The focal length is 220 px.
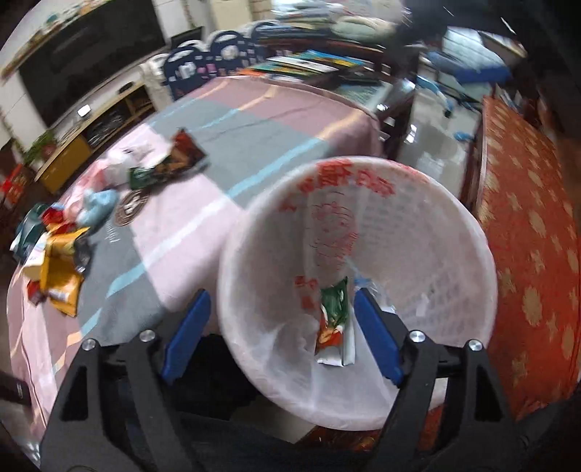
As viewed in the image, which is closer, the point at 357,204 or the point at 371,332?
the point at 371,332

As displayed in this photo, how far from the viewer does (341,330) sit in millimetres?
269

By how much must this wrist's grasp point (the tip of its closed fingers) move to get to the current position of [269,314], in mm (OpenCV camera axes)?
(-13, 59, 116)

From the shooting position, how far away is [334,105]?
0.345m

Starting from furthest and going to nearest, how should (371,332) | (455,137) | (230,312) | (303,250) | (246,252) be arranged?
(455,137), (303,250), (246,252), (230,312), (371,332)

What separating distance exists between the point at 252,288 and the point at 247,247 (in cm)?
4.5

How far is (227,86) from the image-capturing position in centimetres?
49.8

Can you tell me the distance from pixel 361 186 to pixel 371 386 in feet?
0.758

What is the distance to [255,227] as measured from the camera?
220mm

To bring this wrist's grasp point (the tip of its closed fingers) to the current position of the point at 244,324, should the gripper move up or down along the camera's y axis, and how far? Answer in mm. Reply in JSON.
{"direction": "down", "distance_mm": 42}

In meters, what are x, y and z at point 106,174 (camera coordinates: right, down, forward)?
(-0.314, -0.105, 0.300)

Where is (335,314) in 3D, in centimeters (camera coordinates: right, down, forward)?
(7.9, 11.8, 30.0)

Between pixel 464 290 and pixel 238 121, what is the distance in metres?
0.426

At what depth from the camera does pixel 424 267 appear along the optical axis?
0.877ft

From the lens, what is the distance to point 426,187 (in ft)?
0.725

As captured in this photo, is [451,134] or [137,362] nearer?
[137,362]

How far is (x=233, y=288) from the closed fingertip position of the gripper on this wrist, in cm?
6.9

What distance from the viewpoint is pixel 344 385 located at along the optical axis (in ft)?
0.548

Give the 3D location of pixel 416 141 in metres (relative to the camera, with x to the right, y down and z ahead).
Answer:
(0.731, -0.496, 0.968)

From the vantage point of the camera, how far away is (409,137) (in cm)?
98.9

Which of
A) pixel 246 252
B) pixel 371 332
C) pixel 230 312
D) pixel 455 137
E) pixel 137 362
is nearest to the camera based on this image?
pixel 137 362

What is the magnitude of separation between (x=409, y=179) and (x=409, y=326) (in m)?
0.215

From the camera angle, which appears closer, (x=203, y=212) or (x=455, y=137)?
(x=203, y=212)

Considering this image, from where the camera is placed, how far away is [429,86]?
1184 millimetres

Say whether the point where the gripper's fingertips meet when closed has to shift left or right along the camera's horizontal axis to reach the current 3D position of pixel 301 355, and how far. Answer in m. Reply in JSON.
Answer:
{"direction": "right", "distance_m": 0.026}

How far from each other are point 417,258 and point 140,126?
699 millimetres

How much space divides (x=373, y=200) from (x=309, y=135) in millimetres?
131
